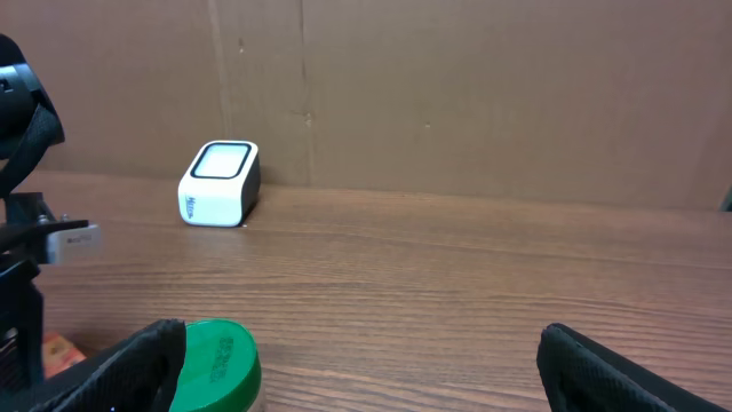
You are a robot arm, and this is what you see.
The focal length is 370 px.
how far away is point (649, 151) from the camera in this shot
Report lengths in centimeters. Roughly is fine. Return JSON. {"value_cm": 55}
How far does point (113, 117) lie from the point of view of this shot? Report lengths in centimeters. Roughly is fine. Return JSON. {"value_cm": 65}
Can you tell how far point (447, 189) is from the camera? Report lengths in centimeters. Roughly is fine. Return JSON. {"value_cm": 62}
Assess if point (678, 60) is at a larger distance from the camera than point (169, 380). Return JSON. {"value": true}
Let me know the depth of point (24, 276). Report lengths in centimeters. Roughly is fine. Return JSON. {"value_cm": 22}
